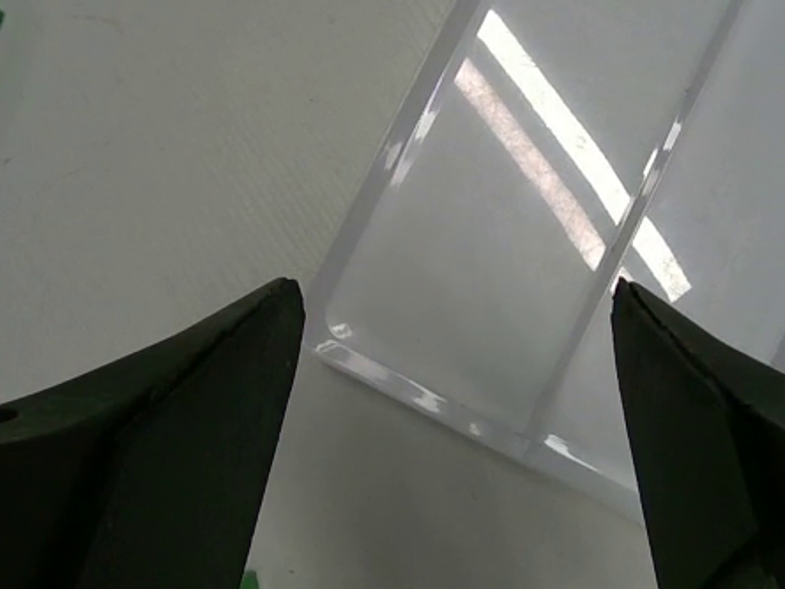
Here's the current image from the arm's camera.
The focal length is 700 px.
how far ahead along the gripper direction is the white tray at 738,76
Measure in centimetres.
15.6
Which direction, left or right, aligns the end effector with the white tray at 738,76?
right
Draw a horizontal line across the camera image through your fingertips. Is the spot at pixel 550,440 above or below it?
below
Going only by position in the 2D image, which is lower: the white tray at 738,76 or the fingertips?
the fingertips
